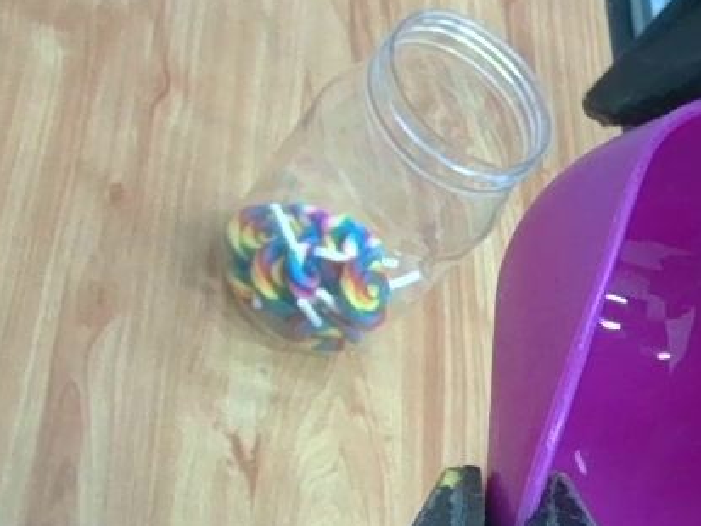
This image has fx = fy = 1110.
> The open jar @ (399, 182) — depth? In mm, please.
about 373 mm
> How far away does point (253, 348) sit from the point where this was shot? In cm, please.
about 42.3 cm
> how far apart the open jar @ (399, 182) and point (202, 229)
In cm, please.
about 10.0 cm
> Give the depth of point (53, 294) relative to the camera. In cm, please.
about 39.7 cm
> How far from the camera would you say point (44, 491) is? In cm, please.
about 35.9 cm
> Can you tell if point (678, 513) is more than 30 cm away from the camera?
no
